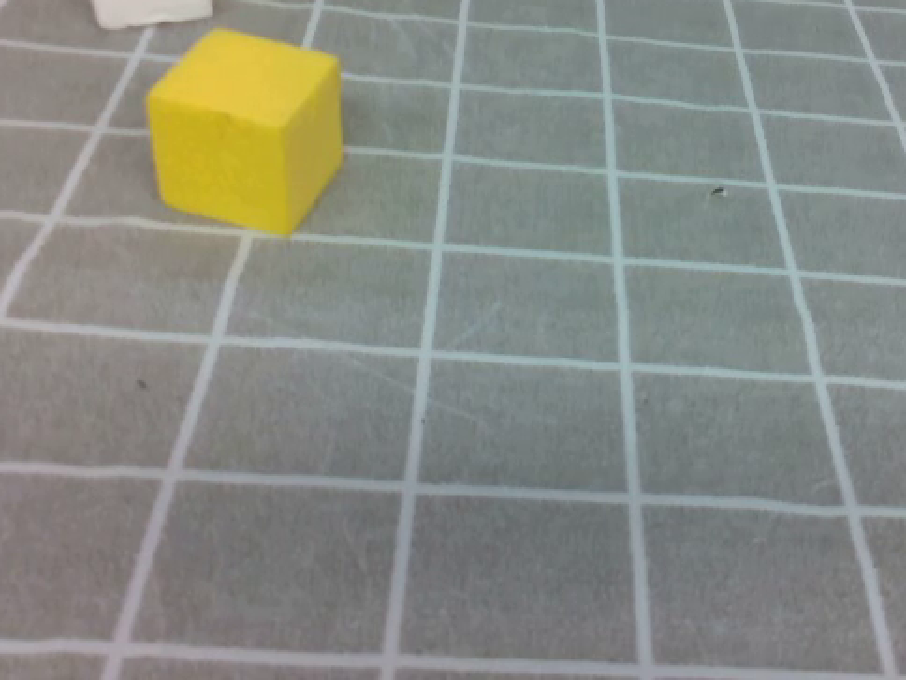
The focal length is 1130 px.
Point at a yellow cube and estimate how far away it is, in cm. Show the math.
Pixel: (244, 117)
Endpoints: (147, 105), (342, 154)
Apparent size = √((342 − 147)² + (154 − 105)²) = 201 px
Physical size ≈ 5.4 cm
Depth = focal length × physical size / apparent size = 1130 × 5.4 / 201 = 30.4 cm
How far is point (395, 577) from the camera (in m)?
0.227
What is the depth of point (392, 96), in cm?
35.4
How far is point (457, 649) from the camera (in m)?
0.217
